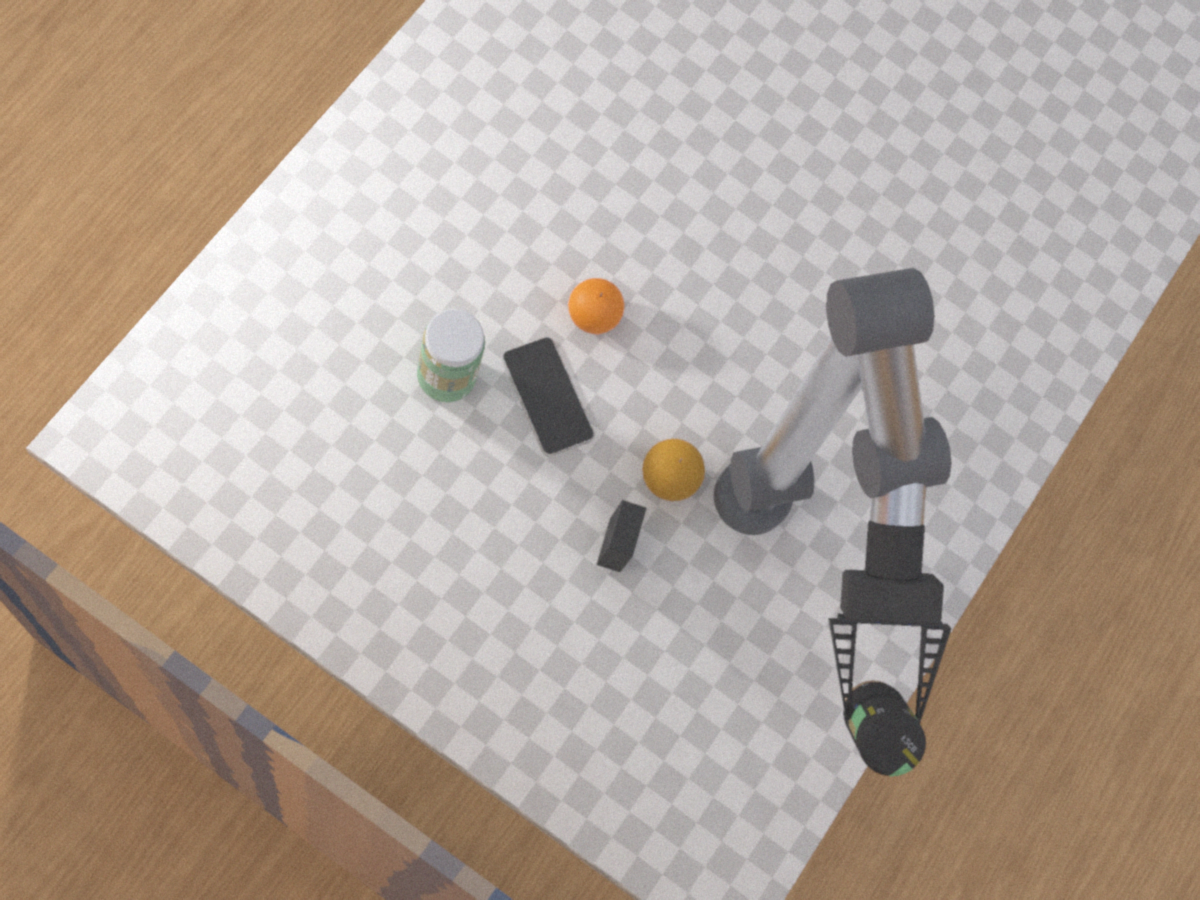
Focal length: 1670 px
The estimated depth of the box at (621,536) from the camera is 2.02 m.
The spot at (798,417) lies at roughly 1.85 m from the camera.
The distance from the camera to the jar at (885,729) is 1.77 m.
The camera sees the phone at (547,396) at a depth of 2.15 m.
The segment joining the jar at (885,729) and the box at (621,536) has a length of 0.42 m.
